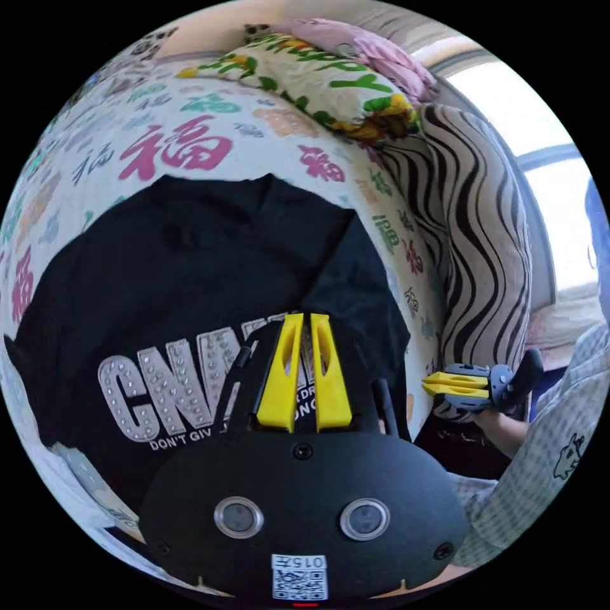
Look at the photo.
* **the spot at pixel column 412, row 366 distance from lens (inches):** 16.0
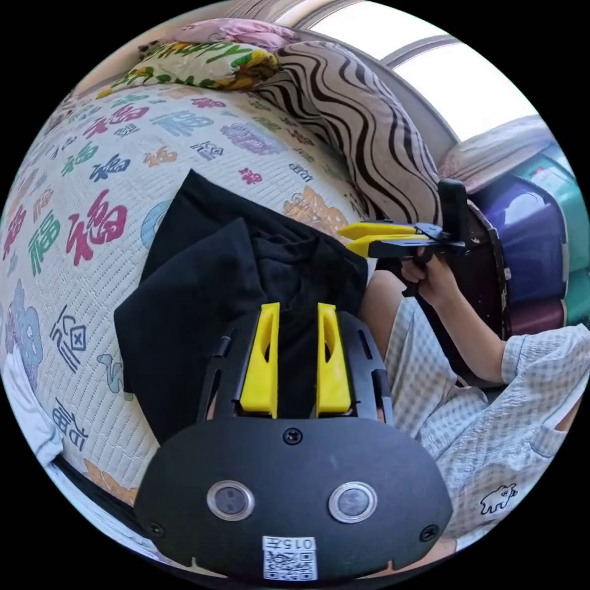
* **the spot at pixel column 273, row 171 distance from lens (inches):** 15.5
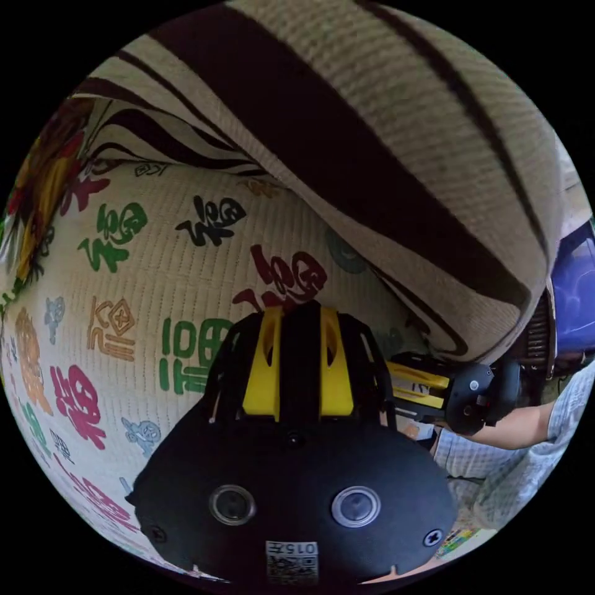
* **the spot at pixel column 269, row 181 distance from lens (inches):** 9.3
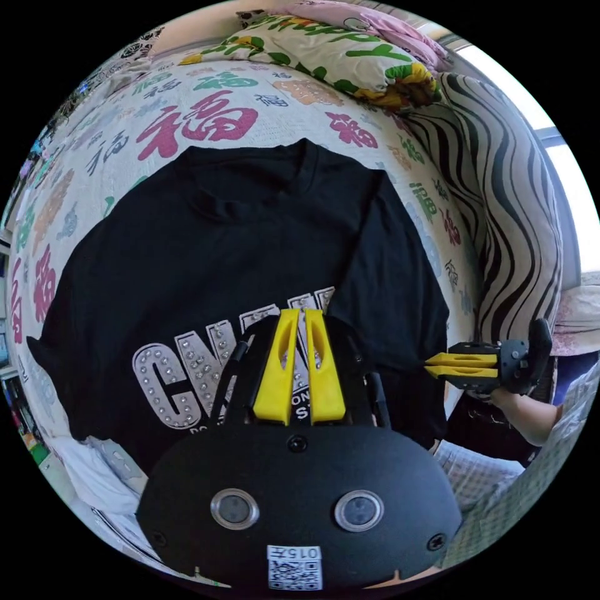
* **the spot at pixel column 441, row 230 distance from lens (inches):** 15.5
